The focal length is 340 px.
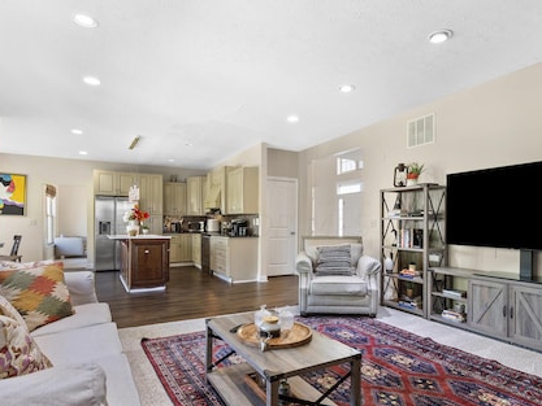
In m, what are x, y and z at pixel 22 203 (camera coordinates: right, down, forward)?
(-5.44, 0.04, 7.79)

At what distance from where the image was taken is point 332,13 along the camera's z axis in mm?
2518

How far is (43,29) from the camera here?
9.19 feet

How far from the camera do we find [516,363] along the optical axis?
2.51 m

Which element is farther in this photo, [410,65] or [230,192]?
[230,192]

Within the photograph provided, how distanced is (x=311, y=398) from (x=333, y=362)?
42cm

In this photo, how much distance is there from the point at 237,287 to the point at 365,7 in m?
4.58

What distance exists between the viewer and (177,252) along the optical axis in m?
8.80

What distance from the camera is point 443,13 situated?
2.48 metres

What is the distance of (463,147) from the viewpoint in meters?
3.85

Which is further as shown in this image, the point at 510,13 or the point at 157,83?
the point at 157,83

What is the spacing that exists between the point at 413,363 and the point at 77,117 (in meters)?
5.22

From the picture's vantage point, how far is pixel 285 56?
10.3 ft

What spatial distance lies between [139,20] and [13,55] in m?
1.45

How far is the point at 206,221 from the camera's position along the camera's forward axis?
9.13 metres

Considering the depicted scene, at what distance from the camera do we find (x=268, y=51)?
305 centimetres

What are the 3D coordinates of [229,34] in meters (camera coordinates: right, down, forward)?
(-0.32, -1.32, 2.80)

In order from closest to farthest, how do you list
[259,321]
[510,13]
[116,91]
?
1. [259,321]
2. [510,13]
3. [116,91]

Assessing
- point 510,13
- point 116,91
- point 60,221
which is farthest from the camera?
point 60,221

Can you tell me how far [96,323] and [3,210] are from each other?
23.1 ft

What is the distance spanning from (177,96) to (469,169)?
3.46 metres

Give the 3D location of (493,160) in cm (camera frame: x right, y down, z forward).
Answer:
(238, -45, 355)

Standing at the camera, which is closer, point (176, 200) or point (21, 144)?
point (21, 144)
